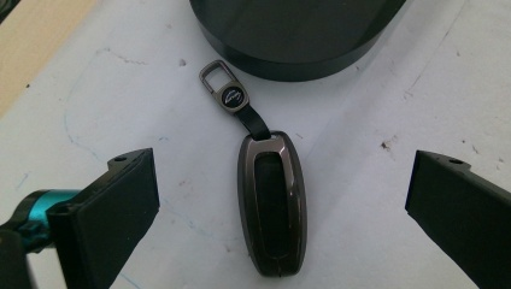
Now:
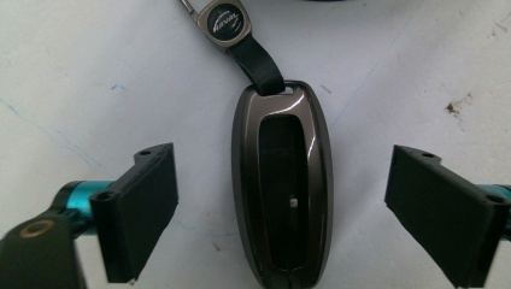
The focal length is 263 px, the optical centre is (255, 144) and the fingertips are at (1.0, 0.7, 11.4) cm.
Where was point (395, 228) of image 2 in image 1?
[356, 231]
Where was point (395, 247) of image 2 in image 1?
[357, 246]
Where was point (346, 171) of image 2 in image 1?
[316, 190]
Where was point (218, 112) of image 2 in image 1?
[228, 153]
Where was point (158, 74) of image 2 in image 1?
[189, 129]
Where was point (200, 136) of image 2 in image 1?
[216, 169]
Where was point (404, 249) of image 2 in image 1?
[364, 248]
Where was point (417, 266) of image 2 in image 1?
[375, 261]
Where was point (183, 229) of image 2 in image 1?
[204, 236]
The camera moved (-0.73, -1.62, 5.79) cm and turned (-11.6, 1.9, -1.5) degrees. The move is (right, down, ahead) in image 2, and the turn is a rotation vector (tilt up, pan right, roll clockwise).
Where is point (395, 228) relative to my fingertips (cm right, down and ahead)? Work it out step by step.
Match in image 1: (356, 231)
Lens distortion: small
With the camera's turn undone = (356, 231) rotated by (11.6, -1.9, 1.5) degrees = (340, 177)
Shift in x = 340 - 395 = -55 px
Pixels from centre = 340 - 255 = 85 px
Depth = (focal length × move right - pixels from centre × move ahead) / shift = (263 × (-0.73) - 85 × 5.79) / (-55) = (-191.99 - 492.15) / (-55) = -684.14 / (-55) = 12.4 cm
Right of the camera = (x - centre x) × depth / focal length = (395 - 255) × 12.4 / 263 = 6.6 cm
Down from the camera = (y - centre y) × depth / focal length = (228 - 144) × 12.4 / 263 = 4.0 cm
From the fingertips = (right, down, depth) - fingertips = (6.6, 4.0, 12.4) - (1.0, 0.7, 11.4) = (5.6, 3.3, 1.0) cm
Between the fingers? no
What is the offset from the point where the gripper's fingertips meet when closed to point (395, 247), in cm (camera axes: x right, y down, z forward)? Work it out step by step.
Match in image 1: (357, 246)
Lens distortion: small
With the camera's turn undone = (357, 246) rotated by (11.6, -1.9, 1.5) degrees = (340, 190)
Shift in y = 190 - 247 = -57 px
Pixels from centre = 190 - 144 = 46 px
Depth = (focal length × move down - pixels from centre × move ahead) / shift = (263 × (-1.62) - 46 × 5.79) / (-57) = (-426.06 - 266.34) / (-57) = -692.4 / (-57) = 12.1 cm
Right of the camera = (x - centre x) × depth / focal length = (395 - 255) × 12.1 / 263 = 6.4 cm
Down from the camera = (y - centre y) × depth / focal length = (247 - 144) × 12.1 / 263 = 4.7 cm
From the fingertips = (right, down, depth) - fingertips = (6.4, 4.7, 12.1) - (1.0, 0.7, 11.4) = (5.4, 4.0, 0.7) cm
Between the fingers? no
